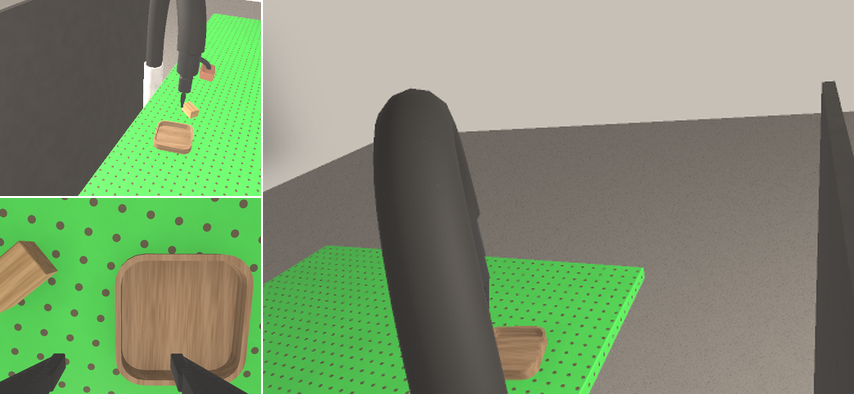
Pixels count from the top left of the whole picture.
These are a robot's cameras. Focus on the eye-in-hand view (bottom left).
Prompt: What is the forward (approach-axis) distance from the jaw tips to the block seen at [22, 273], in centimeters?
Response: 8.9 cm.

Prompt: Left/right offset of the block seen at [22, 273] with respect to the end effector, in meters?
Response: Left by 0.083 m.

